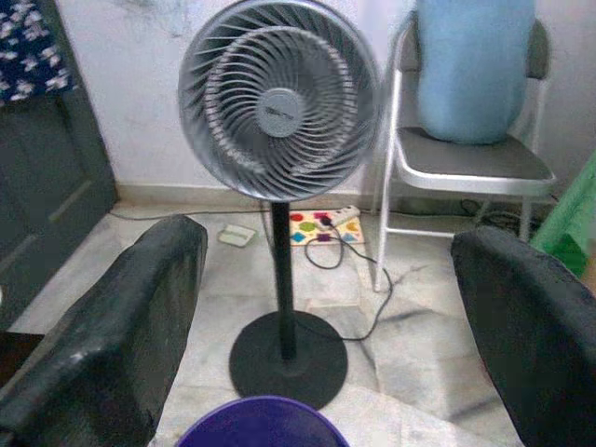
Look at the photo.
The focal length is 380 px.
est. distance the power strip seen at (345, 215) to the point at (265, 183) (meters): 0.891
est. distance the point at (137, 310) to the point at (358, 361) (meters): 0.948
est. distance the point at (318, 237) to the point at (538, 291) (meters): 1.237
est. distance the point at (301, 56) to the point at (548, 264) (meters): 0.432
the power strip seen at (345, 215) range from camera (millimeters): 1389
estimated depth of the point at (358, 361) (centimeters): 93.1
